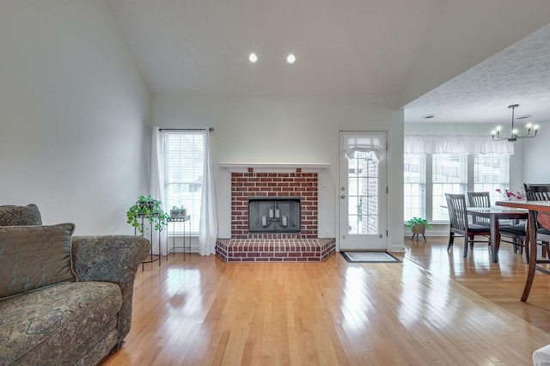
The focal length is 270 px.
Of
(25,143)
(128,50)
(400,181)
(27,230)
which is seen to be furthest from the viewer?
(400,181)

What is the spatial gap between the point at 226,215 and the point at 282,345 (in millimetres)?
2743

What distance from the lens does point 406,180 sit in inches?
217

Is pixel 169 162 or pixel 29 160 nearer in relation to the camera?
pixel 29 160

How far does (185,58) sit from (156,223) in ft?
8.08

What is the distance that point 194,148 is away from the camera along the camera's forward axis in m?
4.37

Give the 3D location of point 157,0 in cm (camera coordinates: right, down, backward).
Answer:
(-140, -219, -321)

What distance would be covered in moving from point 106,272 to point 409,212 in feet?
17.6

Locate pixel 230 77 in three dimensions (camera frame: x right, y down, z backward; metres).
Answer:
(-0.68, -1.63, -4.14)

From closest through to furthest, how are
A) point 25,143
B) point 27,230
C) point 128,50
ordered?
point 27,230
point 25,143
point 128,50

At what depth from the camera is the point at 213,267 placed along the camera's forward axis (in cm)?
362

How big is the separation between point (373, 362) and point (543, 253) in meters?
3.86

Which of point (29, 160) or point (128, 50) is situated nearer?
point (29, 160)

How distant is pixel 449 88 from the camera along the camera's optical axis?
3457mm

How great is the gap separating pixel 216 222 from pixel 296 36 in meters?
2.99

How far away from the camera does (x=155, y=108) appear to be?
4422mm

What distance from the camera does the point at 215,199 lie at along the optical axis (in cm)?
434

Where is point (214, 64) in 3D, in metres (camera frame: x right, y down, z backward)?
(-0.89, -1.74, -3.96)

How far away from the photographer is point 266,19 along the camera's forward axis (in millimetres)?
3436

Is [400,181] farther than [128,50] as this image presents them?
Yes

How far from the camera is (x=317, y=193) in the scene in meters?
4.42

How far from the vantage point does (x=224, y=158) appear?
4.41 m

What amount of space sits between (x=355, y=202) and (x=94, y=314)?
3844 mm
